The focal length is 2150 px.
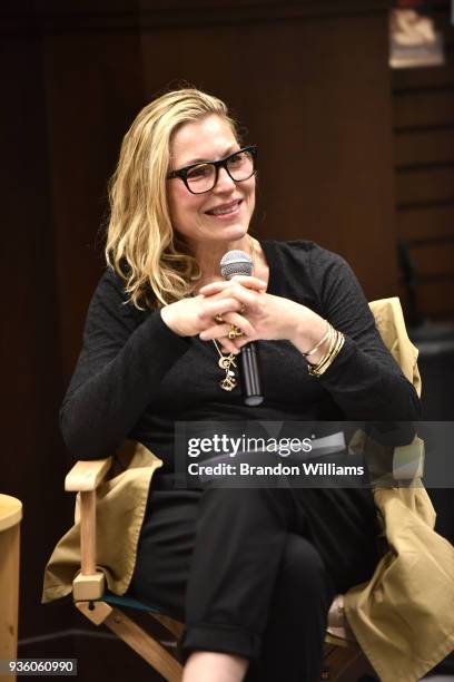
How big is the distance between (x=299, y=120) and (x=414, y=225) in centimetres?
256

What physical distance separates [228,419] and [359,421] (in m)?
0.30

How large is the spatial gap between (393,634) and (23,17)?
2508 millimetres

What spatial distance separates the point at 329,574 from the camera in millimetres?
4504

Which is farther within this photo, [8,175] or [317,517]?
[8,175]

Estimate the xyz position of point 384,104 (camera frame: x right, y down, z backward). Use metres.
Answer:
(0.50, -0.74, -6.75)

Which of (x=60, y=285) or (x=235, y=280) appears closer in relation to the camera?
(x=235, y=280)

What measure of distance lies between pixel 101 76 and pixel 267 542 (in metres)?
2.51

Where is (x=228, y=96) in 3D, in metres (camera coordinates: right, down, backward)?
(0.01, -0.74, -6.52)

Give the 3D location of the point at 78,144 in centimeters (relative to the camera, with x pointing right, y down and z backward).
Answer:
(-43, -57, -629)

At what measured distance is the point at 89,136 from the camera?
20.6ft

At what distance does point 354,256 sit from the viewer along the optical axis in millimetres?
6957

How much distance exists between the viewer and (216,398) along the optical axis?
4.84 meters

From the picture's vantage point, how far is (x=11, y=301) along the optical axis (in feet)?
20.7

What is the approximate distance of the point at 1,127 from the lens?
20.1ft

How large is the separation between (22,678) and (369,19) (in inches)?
89.5

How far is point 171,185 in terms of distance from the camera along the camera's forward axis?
497 centimetres

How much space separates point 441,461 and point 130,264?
884 mm

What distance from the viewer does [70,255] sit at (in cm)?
641

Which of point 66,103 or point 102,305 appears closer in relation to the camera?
point 102,305

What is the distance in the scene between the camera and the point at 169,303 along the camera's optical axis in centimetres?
498
